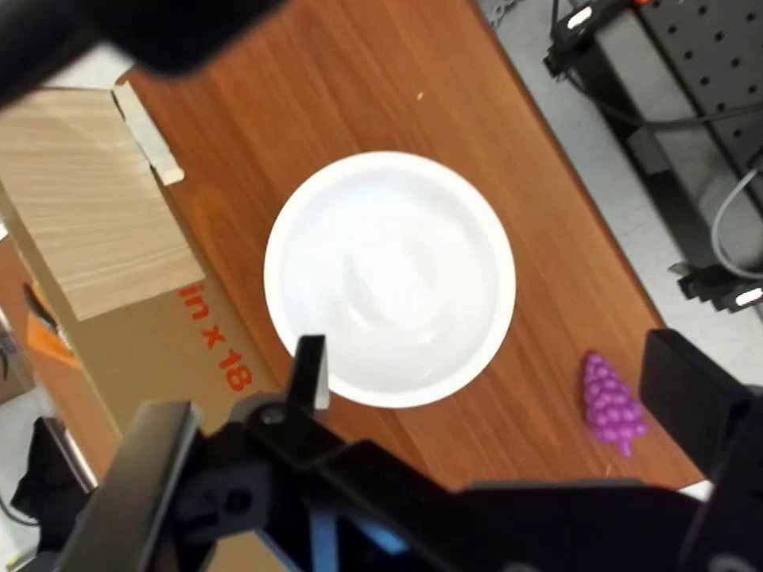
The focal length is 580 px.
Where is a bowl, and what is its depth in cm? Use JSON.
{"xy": [394, 394], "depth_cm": 51.8}
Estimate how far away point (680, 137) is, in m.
0.526
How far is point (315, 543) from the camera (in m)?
0.098
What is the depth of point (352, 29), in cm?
55.7
